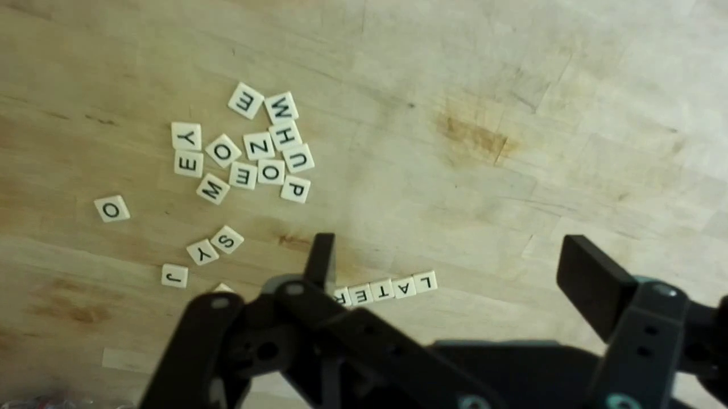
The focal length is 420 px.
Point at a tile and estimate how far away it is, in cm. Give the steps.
Location: (112, 209)
Edge pixels: (98, 212), (125, 206)
Span in the image = sqrt((125 - 98)**2 + (212 - 206)**2) = 28 px
Actual span ~ 2.0 cm
Depth = focal length * actual span / span in the image = 420 * 2.0 / 28 = 30.0 cm
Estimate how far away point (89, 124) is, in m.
0.282
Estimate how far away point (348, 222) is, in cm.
33.1
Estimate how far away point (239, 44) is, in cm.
26.9
